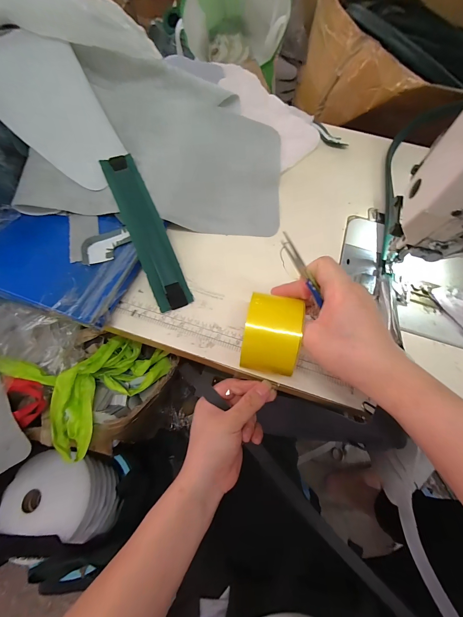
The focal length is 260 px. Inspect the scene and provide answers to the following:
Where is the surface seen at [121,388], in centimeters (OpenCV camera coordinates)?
(-23.8, 17.4, 56.7)

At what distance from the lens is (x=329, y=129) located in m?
0.51

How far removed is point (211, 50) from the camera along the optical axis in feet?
2.69

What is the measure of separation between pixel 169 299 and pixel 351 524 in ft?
3.33

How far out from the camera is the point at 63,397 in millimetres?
541

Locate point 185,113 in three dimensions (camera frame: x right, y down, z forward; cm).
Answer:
(-7.8, -32.6, 43.7)

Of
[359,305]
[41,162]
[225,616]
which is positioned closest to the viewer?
[359,305]

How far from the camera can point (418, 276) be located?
41.2 centimetres

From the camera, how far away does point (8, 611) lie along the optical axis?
73.0 centimetres

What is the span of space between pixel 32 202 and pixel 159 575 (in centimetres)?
47.5

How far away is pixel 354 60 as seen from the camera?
0.52 meters

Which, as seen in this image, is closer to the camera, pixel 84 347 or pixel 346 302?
pixel 346 302

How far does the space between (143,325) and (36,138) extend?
1.023ft

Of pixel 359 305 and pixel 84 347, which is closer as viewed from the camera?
pixel 359 305

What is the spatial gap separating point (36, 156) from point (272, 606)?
67.1 centimetres

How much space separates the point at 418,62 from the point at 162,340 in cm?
63.9

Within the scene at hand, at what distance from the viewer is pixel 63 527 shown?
0.51 meters

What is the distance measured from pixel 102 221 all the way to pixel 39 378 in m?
0.38

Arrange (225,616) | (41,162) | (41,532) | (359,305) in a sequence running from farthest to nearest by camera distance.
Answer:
1. (41,532)
2. (41,162)
3. (225,616)
4. (359,305)

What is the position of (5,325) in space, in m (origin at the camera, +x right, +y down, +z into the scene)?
(-0.457, 0.034, 0.530)

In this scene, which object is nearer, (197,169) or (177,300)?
(177,300)

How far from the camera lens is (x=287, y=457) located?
0.47 metres

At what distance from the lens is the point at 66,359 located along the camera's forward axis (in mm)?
584
